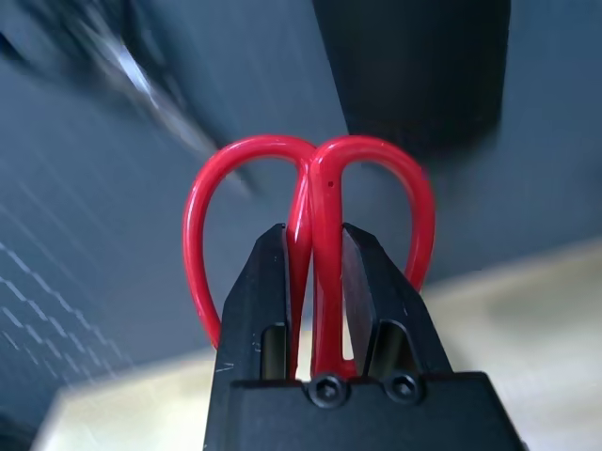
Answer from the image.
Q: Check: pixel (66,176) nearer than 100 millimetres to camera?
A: No
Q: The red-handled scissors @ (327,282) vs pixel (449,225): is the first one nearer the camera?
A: Yes
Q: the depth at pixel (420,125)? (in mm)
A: About 227 millimetres
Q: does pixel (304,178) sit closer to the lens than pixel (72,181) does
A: Yes
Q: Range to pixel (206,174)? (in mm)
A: About 128 millimetres
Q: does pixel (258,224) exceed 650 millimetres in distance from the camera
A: No
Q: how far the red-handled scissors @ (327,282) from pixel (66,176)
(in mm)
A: About 209 millimetres
